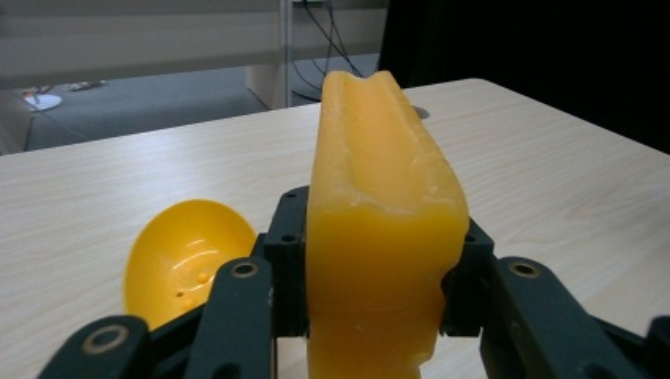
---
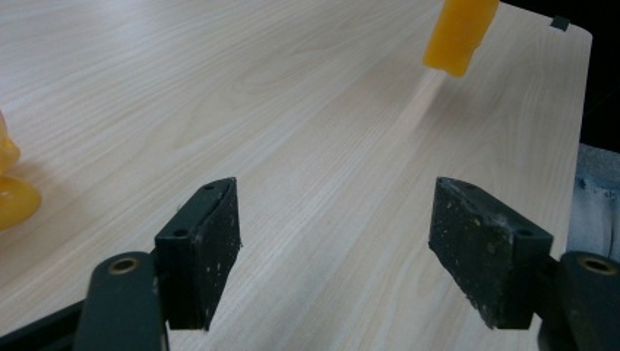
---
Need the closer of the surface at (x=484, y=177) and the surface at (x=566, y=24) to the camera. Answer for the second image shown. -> the surface at (x=484, y=177)
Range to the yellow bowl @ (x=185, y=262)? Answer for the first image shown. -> 22.8 cm
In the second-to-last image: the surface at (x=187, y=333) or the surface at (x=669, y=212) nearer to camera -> the surface at (x=187, y=333)
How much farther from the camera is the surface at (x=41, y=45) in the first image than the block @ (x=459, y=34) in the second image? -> 92.5 cm
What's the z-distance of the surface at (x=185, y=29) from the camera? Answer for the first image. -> 129.5 cm
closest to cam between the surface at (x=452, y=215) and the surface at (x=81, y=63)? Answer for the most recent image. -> the surface at (x=452, y=215)
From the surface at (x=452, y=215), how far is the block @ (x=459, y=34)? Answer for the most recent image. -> 16.1 cm
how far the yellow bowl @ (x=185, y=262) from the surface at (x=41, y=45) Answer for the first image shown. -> 135.6 cm
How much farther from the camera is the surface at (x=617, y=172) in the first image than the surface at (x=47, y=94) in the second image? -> 20.3 cm
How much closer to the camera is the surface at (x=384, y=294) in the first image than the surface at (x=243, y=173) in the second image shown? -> 13.6 cm
